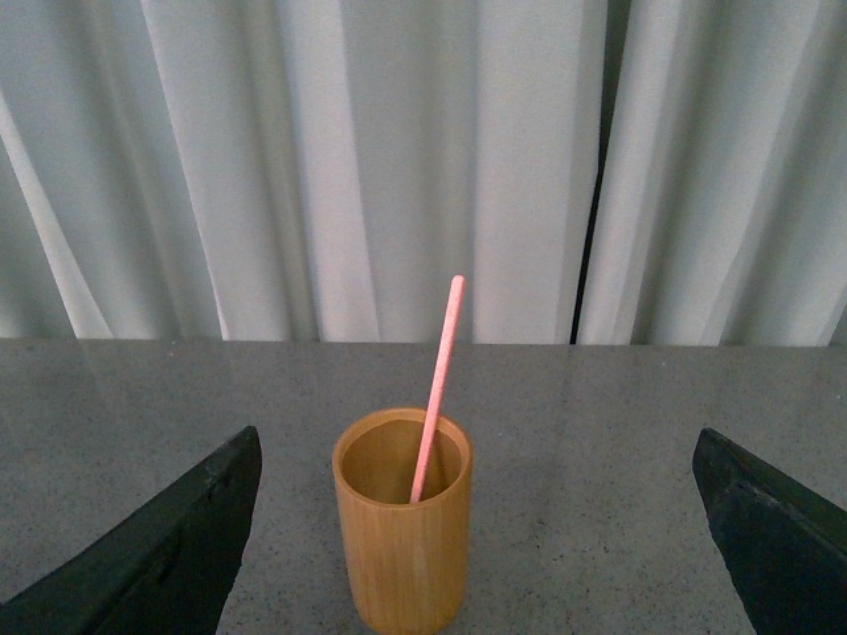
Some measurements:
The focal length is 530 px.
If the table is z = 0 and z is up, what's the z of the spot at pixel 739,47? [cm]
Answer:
32.3
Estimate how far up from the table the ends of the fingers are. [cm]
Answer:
27.4
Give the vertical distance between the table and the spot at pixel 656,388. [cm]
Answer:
0.0
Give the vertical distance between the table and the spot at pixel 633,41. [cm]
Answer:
33.1
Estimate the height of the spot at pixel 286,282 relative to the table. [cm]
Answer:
6.9
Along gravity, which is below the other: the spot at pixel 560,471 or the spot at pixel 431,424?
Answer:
spot at pixel 560,471
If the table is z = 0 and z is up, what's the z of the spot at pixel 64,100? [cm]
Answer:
28.6
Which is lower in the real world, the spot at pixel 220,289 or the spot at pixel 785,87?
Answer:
spot at pixel 220,289
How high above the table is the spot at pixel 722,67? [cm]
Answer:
30.6
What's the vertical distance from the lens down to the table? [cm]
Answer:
34.3
